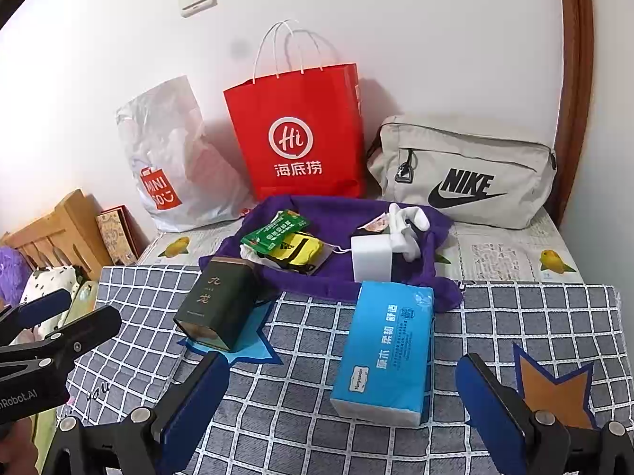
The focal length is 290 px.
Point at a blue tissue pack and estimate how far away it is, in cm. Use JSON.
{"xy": [379, 382], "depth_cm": 26.0}
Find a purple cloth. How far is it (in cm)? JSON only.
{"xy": [335, 219], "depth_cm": 54.0}
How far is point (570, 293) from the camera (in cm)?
33.9
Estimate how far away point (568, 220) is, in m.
0.567
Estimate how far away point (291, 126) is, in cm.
46.8
